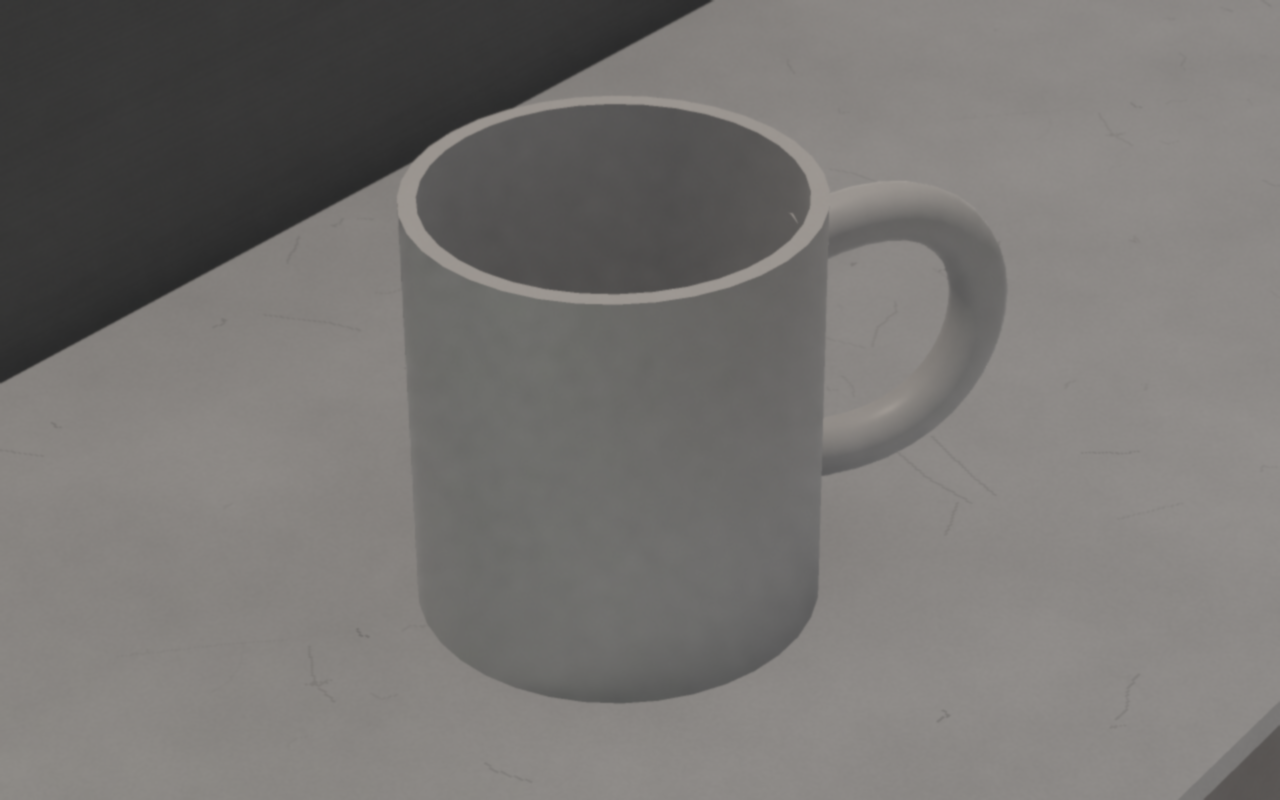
1. Answer this for the image: the surface at (x=395, y=334) closer to the camera than the mug located at (x=651, y=414)? Write 1 for yes and 0 for no.
0
2. Find the distance between the surface at (x=1243, y=257) and the camera. In centimetres, please. A rough figure will do.
64 centimetres.
3. Of the surface at (x=458, y=521) and the surface at (x=190, y=95), which sits deeper in the scene?
The surface at (x=190, y=95).
